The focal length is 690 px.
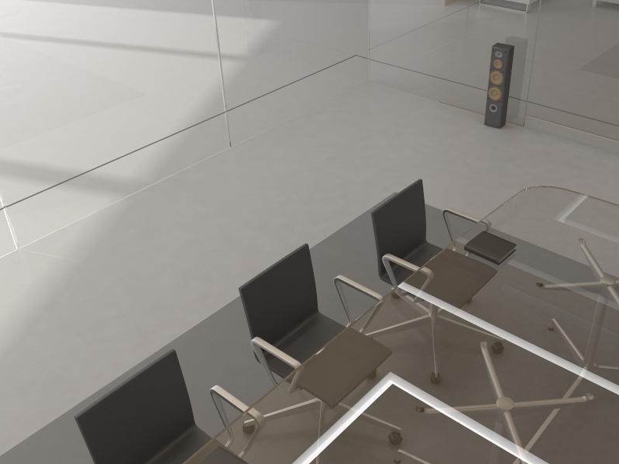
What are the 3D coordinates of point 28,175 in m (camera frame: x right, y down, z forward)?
(-1.81, -0.37, 4.53)

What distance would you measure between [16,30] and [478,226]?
9.59 feet

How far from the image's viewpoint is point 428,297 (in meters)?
2.94

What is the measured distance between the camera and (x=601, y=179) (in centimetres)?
510

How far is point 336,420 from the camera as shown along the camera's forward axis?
242 cm

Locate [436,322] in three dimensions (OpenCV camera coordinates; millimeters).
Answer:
(517, 367, 2808)

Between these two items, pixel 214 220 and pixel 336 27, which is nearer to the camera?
pixel 214 220

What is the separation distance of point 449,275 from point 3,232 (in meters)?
3.00

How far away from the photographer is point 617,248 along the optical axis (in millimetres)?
3167

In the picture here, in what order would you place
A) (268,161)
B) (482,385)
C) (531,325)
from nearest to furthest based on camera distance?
(482,385), (531,325), (268,161)

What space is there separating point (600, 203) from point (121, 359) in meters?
2.64

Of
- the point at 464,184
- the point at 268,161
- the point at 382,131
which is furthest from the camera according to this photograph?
the point at 382,131

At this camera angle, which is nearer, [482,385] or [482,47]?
[482,385]

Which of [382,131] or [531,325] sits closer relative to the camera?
[531,325]

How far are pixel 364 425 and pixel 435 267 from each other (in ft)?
3.14

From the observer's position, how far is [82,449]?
3277mm

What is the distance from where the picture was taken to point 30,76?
4.30 meters

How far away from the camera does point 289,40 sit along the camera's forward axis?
19.2 ft

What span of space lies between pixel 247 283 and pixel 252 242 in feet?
5.50

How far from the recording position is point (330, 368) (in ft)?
8.62

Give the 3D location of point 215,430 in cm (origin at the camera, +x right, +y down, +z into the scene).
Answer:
(-45, 94, 333)

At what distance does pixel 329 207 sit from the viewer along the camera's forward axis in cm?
494

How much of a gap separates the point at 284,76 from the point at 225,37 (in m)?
0.78
